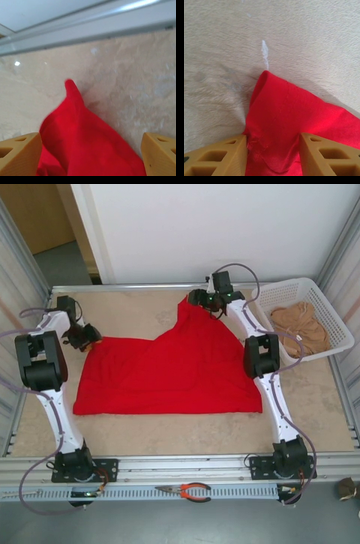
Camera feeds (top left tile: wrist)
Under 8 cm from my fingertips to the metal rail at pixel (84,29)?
no
